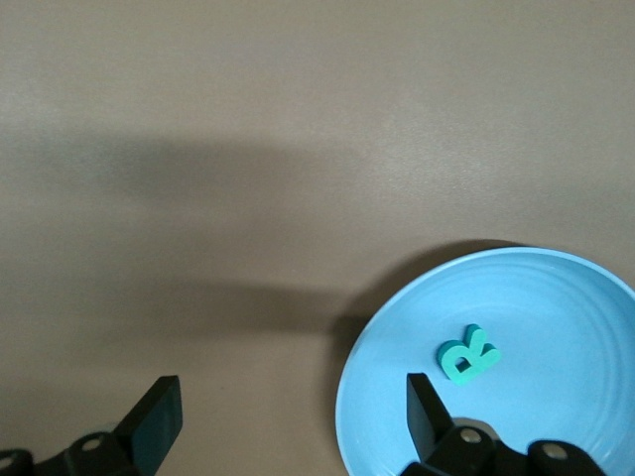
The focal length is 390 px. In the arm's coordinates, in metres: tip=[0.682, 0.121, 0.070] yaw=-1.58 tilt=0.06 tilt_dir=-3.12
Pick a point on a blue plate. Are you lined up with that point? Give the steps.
Blue plate: pixel (586, 297)
Going straight down, the gripper lands at: (300, 316)
Offset right in the image ≈ 0.172 m
Offset up in the image ≈ 0.012 m
Image right, in the arm's axes = (cos(yaw), sin(yaw)) = (cos(-1.58), sin(-1.58)) = (-0.009, -1.000)
Image up, in the arm's axes = (-sin(yaw), cos(yaw)) = (1.000, -0.009)
Move = offset right × image right + offset up × image up = 0.172 × (-0.009, -1.000) + 0.012 × (1.000, -0.009) = (0.010, -0.172) m
Goal = tip + move = (0.682, 0.121) + (0.010, -0.172) = (0.692, -0.051) m
Length of the move = √(0.010² + (-0.172)²) = 0.172 m
Lined up (within 0.02 m)? 0.172 ≥ 0.02, so no
